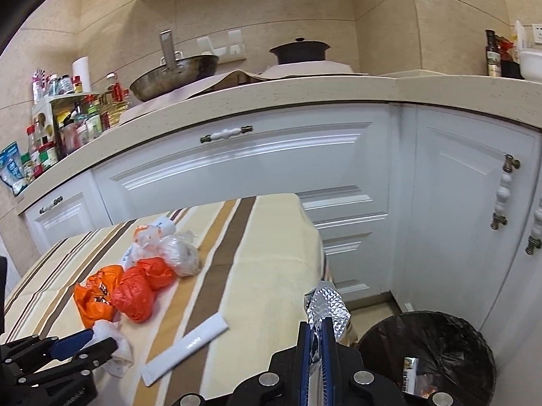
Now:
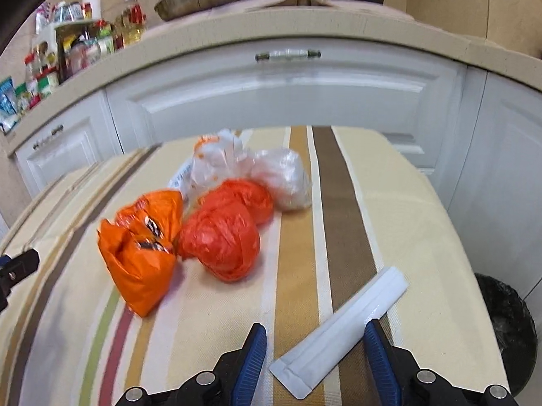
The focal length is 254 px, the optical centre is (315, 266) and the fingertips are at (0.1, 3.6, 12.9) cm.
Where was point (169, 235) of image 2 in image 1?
[111, 294]
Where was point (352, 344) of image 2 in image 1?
[180, 360]
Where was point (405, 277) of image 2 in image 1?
[226, 320]
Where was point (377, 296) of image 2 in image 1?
[202, 332]
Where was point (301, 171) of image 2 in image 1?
[184, 250]
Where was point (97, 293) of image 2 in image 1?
[77, 327]
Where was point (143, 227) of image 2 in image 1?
[98, 289]
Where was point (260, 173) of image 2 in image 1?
[161, 253]
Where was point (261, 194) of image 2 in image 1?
[162, 267]
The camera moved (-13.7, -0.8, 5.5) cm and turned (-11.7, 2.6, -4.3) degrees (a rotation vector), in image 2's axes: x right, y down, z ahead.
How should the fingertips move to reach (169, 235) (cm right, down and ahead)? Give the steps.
Match in image 1: (111, 294)
Lens distortion: too large to triangulate
Depth by eye ≈ 14.6 cm
Right of the camera ≈ -9.6 cm
Down from the camera ≈ -2.0 cm
From the fingertips = (right, down, depth) - fingertips = (-9.6, -2.0, 14.6) - (0.1, 3.6, 12.9) = (-9.7, -5.6, 1.7) cm
Between the fingers? no
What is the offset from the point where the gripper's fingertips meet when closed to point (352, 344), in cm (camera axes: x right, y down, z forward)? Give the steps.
Match in image 1: (180, 360)
Lens distortion: too large to triangulate
Depth by eye ≈ 12.1 cm
Right of the camera ≈ 1.9 cm
Down from the camera ≈ 3.9 cm
From the fingertips = (right, down, depth) - fingertips = (1.9, 3.9, 12.1) - (0.1, 3.6, 12.9) = (1.8, 0.3, -0.8) cm
Between the fingers? yes
